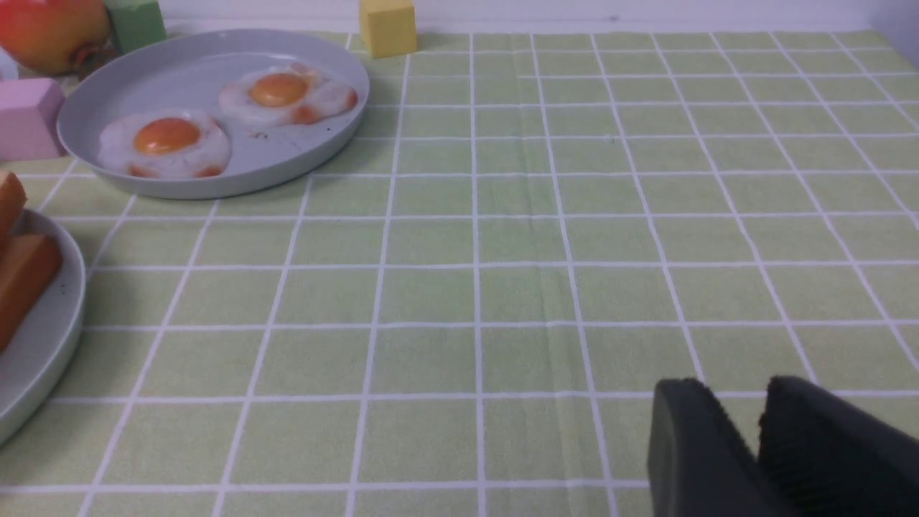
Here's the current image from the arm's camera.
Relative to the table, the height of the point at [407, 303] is 0.0 cm.
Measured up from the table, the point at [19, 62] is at 1.8 cm.
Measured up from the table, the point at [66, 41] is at 3.1 cm.
